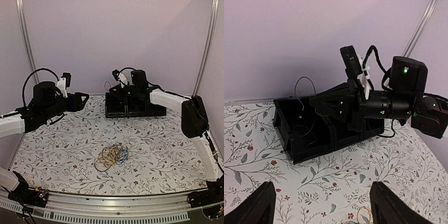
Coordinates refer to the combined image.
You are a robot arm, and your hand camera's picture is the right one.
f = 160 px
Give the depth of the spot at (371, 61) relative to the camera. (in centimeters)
68.4 cm.
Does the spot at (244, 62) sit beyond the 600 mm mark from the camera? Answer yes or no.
No.
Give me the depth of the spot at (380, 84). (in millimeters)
857 mm.
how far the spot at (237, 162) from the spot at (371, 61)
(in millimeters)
644 mm.
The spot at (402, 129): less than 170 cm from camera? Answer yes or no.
Yes.
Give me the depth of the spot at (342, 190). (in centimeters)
37.9 cm.
